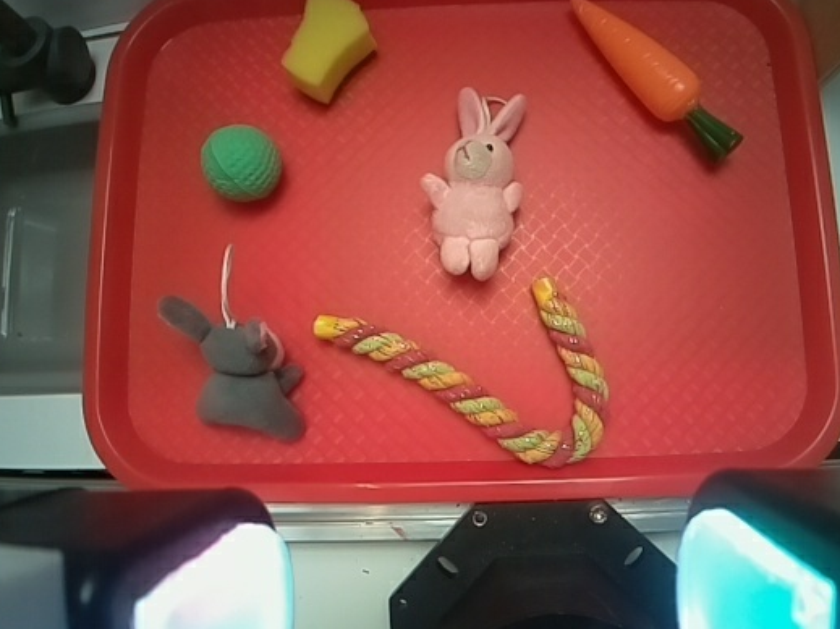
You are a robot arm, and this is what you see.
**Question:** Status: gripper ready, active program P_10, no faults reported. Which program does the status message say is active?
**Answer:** P_10

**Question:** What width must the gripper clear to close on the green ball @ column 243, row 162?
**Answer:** ~0.042 m

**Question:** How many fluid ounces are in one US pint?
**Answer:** 16 fluid ounces

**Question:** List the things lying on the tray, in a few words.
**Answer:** Sponge, ball, carrot, two plush toys, twisted rope

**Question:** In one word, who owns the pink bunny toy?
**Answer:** Unknown

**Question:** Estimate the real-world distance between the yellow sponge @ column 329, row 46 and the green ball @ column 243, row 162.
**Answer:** ~0.083 m

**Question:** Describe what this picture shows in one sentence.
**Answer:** A red tray seen from above holds a yellow sponge, a green ball, a toy carrot, a pink plush bunny, a gray plush animal and a bent, multicolored twisted rope.

